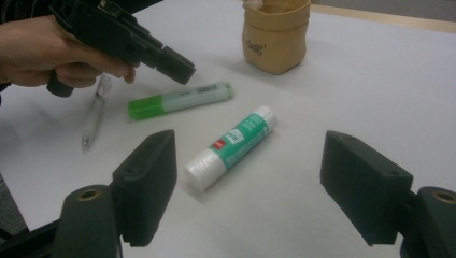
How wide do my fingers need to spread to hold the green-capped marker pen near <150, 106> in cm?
Approximately 2.2cm.
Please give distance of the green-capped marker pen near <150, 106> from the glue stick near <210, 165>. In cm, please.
Approximately 12.2cm.
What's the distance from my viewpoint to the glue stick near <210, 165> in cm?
Approximately 18.5cm.
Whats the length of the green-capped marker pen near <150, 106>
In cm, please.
Approximately 12.1cm.
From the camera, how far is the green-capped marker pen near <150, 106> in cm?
Approximately 26.6cm.
